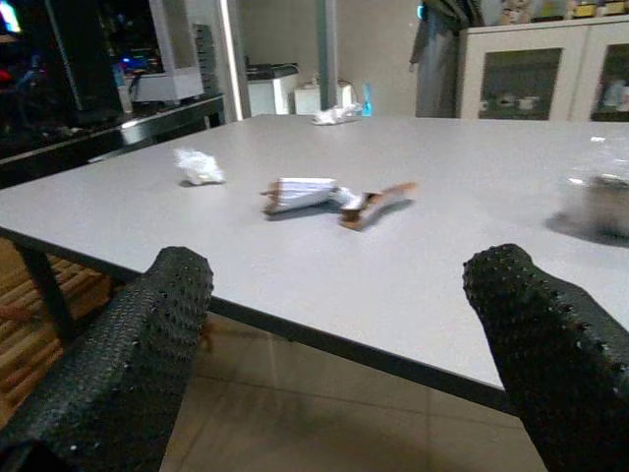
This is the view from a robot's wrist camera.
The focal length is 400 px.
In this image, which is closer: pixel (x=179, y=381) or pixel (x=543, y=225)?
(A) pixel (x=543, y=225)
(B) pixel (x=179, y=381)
B

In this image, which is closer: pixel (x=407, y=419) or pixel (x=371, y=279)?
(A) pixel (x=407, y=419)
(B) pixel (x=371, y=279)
B

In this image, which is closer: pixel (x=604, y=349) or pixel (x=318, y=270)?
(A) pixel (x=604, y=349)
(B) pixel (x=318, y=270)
A

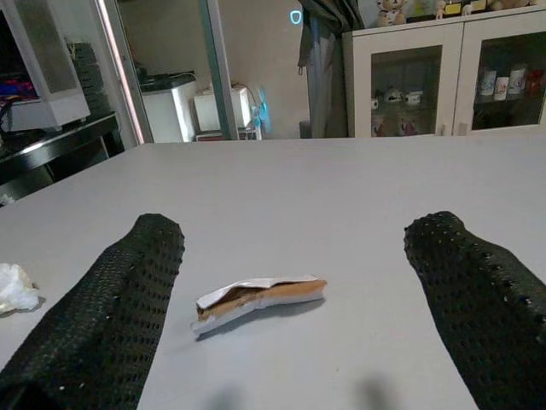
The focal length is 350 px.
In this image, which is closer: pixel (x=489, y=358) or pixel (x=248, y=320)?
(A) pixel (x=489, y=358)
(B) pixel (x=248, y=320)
A

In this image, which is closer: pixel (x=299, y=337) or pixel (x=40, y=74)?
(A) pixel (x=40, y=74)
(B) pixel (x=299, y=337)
B

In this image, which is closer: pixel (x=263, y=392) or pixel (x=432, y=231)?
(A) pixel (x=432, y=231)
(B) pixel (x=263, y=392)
A

